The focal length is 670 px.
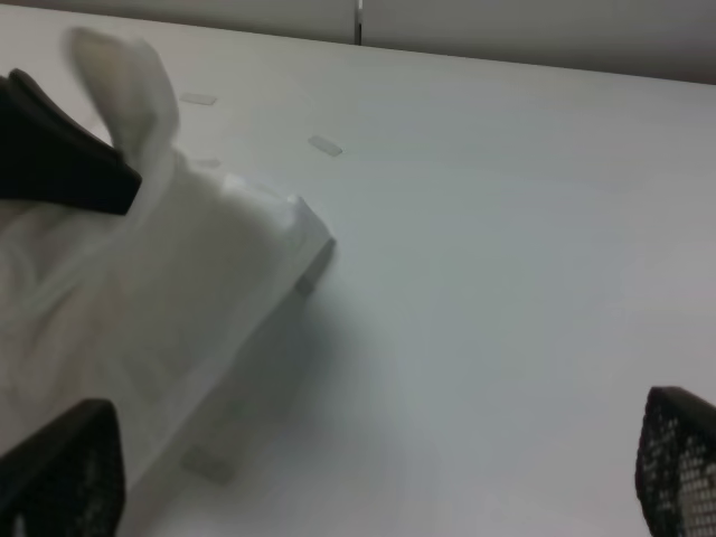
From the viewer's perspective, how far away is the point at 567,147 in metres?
0.549

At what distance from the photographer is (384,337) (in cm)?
41.0

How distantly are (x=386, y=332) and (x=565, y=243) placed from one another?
153 mm

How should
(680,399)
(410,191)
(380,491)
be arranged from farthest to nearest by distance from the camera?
1. (410,191)
2. (380,491)
3. (680,399)

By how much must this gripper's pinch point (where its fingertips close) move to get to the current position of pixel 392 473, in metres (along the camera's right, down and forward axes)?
(0.014, 0.073, 0.230)

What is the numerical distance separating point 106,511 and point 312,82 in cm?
53.6

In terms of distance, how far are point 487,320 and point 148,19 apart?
0.489 metres

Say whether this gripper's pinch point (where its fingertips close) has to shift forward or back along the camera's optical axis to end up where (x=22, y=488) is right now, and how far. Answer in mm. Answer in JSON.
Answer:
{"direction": "back", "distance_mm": 32}

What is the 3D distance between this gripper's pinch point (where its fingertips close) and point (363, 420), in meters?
0.254

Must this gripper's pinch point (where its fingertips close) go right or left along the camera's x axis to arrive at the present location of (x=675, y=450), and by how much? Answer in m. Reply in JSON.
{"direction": "right", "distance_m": 0.047}

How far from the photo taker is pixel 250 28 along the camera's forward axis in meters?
0.681

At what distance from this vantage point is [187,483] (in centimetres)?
34.3

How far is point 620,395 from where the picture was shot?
1.275 ft

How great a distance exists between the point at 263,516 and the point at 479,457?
0.116 meters

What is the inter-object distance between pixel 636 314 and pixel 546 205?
11.0 centimetres

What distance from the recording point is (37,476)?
9.0cm

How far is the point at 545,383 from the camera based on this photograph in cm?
39.3

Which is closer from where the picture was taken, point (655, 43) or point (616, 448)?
point (616, 448)

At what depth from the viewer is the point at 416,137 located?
1.816 feet

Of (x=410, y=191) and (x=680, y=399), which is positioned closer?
(x=680, y=399)

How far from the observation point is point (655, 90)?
0.610 metres

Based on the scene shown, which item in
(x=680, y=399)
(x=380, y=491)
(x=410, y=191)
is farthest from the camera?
(x=410, y=191)

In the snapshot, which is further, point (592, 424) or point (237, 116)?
point (237, 116)

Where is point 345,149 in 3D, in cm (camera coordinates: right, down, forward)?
(-0.8, -9.9, 54.0)

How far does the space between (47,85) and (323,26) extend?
261 millimetres

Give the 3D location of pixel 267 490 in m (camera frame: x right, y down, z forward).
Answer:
(-0.044, 0.109, 0.341)

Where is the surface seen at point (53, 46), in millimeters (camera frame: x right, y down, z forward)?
(-282, -211, 634)
